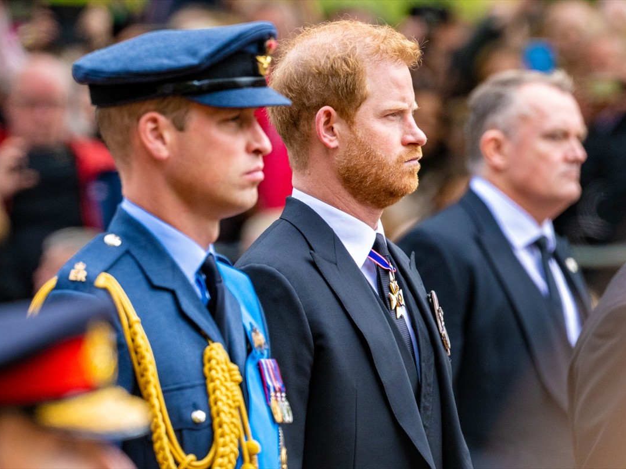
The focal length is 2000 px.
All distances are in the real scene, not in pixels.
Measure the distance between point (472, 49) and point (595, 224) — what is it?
9.30ft

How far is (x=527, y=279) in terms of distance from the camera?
30.3 feet

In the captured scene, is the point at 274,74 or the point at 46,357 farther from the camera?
the point at 274,74

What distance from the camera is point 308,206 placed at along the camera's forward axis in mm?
6496

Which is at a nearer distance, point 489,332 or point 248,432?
point 248,432

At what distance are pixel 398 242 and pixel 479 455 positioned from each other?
1781 mm

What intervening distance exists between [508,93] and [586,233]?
414cm

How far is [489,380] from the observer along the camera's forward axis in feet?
28.0

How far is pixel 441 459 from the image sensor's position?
6.36 m

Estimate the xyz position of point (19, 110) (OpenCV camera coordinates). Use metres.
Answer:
(-1.78, -0.75, 12.12)

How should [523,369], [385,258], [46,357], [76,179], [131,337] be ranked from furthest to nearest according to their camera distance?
[76,179], [523,369], [385,258], [131,337], [46,357]

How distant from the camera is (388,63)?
21.2 feet

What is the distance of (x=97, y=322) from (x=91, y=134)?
1092cm

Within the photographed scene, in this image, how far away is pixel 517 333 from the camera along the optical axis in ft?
29.0

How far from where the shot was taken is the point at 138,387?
511 centimetres

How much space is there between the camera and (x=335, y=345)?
5.90 meters

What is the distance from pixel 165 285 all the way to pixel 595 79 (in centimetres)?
1031

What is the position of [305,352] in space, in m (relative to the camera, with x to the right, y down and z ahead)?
(-0.02, 0.35, 5.87)

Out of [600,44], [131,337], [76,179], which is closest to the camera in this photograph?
[131,337]

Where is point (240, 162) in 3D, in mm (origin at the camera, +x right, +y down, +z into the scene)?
(-200, -199, 5547)

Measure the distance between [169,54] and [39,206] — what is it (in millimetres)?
6474

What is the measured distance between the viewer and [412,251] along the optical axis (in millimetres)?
8758

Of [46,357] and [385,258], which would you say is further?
[385,258]
